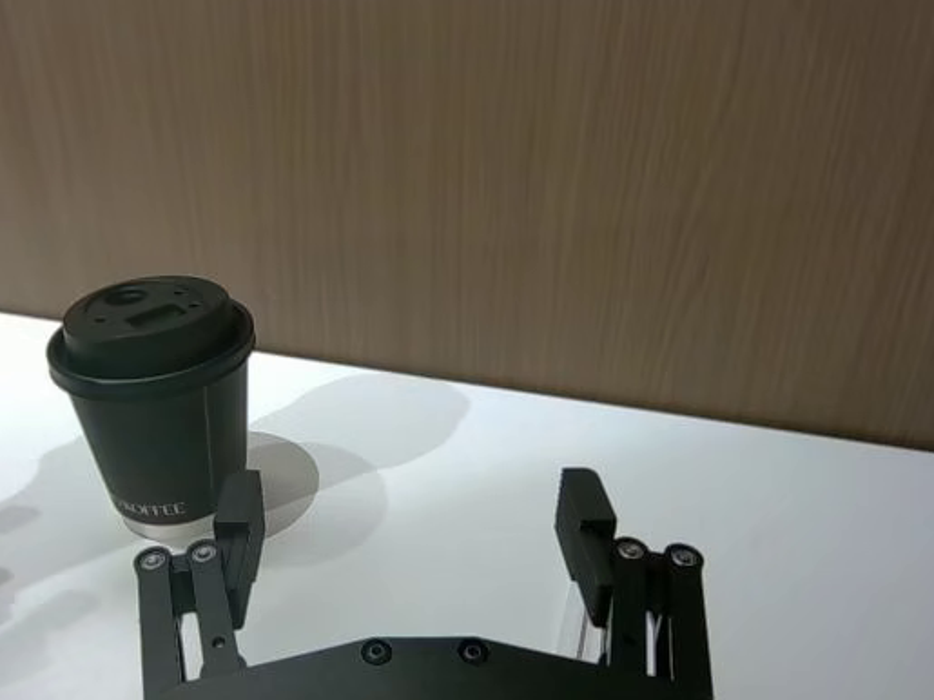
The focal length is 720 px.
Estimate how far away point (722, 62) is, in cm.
32.6
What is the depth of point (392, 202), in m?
0.415
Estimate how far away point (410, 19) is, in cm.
36.2
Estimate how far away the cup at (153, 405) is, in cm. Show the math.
Actual size: about 7.6 cm
Edge pixels: (87, 437), (247, 360)
Size in pixels = sqrt((247 - 87)^2 + (437 - 360)^2) = 178 px
Depth = focal length * actual size / size in pixels = 720 * 7.6 / 178 = 30.7 cm
